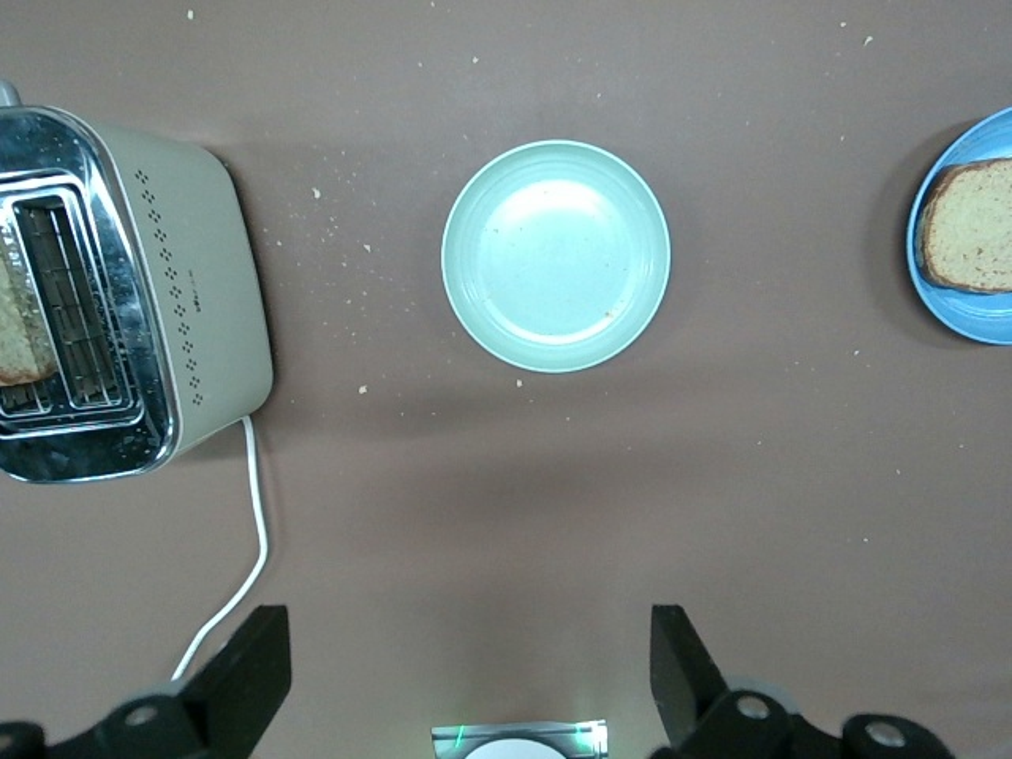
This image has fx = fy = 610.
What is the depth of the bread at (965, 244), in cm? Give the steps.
Actual span ≈ 10.3 cm
Opposite edges: (965, 165), (965, 290)
Span in the image = 290 − 165 = 125 px
Depth = focal length × actual span / span in the image = 610 × 10.3 / 125 = 50.3 cm
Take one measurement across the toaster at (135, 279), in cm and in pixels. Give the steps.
Actual span ≈ 24.1 cm
Opposite edges: (135, 132), (135, 473)
Span in the image = 473 − 132 = 341 px
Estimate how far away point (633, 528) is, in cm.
61.4
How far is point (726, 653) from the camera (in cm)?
64.3
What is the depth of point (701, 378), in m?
0.575
